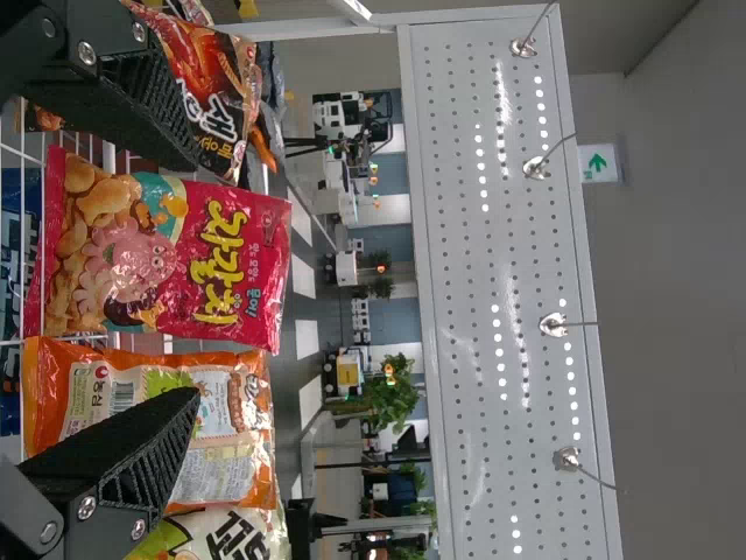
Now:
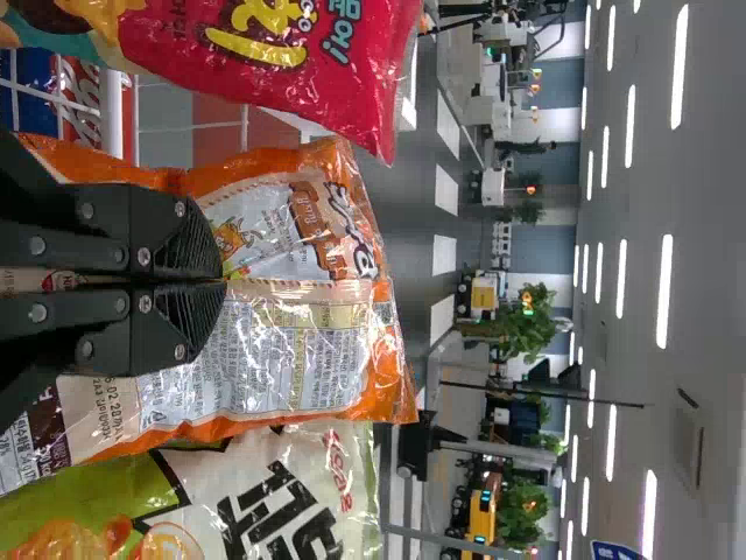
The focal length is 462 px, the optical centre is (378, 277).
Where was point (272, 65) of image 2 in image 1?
[224, 324]
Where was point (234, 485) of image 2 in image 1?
[213, 526]
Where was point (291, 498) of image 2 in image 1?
[241, 528]
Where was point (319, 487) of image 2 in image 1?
[254, 520]
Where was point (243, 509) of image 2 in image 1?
[218, 537]
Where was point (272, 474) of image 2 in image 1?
[230, 517]
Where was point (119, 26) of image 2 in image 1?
[156, 320]
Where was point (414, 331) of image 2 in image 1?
[283, 418]
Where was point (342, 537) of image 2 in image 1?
[267, 547]
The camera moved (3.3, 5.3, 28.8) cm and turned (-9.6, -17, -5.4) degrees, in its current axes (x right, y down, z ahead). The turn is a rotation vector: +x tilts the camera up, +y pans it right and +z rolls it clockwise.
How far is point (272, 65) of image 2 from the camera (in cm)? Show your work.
Same point in image 1: (224, 324)
Lens distortion: small
With the camera's turn undone = (224, 324) rotated by (9.6, 17, 5.4) degrees = (367, 238)
Shift in y = 238 − 65 = 173 px
Pixels from centre = 238 − 277 = -39 px
Depth = (focal length × move down − pixels from centre × move ahead) / shift = (462 × 5.3 − (-39) × 28.8) / 173 = (2448.6 − (-1123.2)) / 173 = 3571.8 / 173 = 20.6 cm
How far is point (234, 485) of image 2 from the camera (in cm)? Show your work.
Same point in image 1: (213, 526)
Lens distortion: small
With the camera's turn undone = (213, 526) rotated by (9.6, 17, 5.4) degrees = (346, 414)
Shift in x = 346 − 234 = 112 px
Pixels from centre = 346 − 378 = -32 px
Depth = (focal length × move right − pixels from centre × move ahead) / shift = (462 × 3.3 − (-32) × 28.8) / 112 = (1524.6 − (-921.6)) / 112 = 2446.2 / 112 = 21.8 cm
